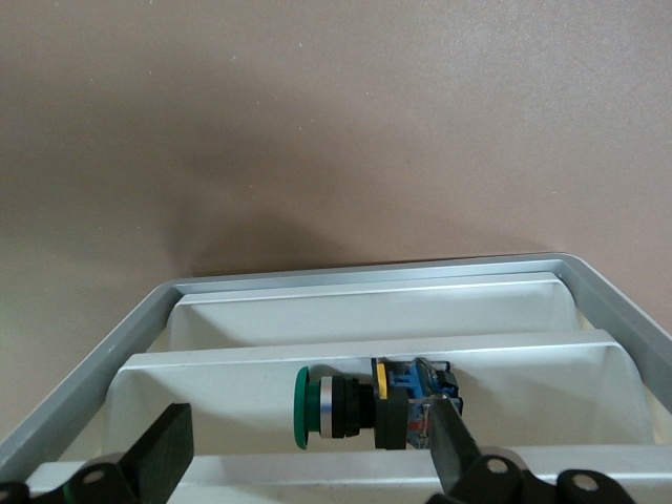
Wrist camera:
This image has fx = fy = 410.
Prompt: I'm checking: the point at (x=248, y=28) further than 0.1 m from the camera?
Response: yes

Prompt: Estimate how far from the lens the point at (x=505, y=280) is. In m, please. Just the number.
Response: 0.252

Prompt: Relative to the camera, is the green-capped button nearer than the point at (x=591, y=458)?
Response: no

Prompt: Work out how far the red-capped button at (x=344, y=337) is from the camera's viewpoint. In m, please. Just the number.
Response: not in this picture

